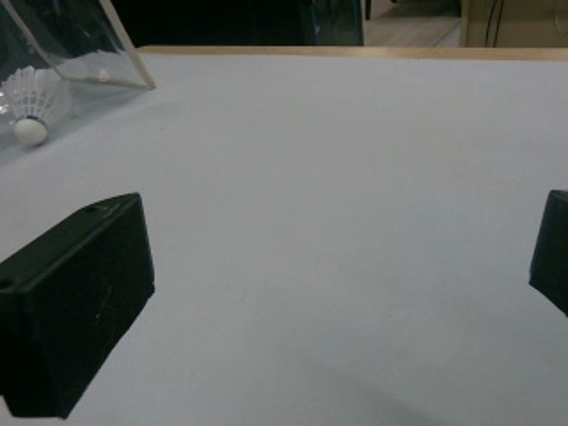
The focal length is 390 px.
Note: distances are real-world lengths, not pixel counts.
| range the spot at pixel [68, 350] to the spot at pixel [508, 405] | 0.13 m |
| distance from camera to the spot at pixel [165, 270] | 0.22 m |
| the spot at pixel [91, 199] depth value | 0.30 m |
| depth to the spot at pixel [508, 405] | 0.13 m |
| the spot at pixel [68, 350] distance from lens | 0.06 m |
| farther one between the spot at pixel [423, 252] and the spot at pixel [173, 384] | the spot at pixel [423, 252] |
